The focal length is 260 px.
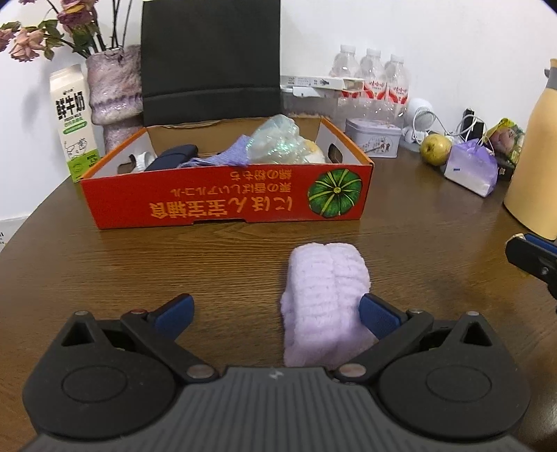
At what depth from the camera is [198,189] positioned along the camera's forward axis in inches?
9.65

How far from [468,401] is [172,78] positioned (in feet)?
1.649

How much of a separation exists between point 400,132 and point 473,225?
0.248 meters

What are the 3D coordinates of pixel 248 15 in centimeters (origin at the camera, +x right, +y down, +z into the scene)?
(-4.6, -35.3, 31.2)

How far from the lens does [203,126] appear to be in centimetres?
41.3

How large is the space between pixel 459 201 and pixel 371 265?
249 millimetres

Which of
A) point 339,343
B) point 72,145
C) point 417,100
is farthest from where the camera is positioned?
point 417,100

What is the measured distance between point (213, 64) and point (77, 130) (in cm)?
27.9

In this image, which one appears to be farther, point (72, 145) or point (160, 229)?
point (72, 145)

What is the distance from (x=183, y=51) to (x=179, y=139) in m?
0.163

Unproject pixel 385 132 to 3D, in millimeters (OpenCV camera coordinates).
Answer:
(207, -191, 442)

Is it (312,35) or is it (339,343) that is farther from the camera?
(312,35)

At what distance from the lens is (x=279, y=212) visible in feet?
0.890

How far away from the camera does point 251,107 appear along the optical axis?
412mm

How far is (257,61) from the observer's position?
0.364 m

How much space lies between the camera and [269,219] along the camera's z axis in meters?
0.277

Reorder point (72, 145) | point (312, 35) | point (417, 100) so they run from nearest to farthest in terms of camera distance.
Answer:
point (72, 145), point (312, 35), point (417, 100)

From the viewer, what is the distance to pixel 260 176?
0.243 m

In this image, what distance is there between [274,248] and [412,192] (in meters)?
0.246

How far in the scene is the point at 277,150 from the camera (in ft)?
0.766

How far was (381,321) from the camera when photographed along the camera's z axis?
111 millimetres

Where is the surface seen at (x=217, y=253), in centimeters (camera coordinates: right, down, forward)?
(-5.6, 2.1, 24.0)

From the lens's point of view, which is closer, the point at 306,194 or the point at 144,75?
the point at 306,194
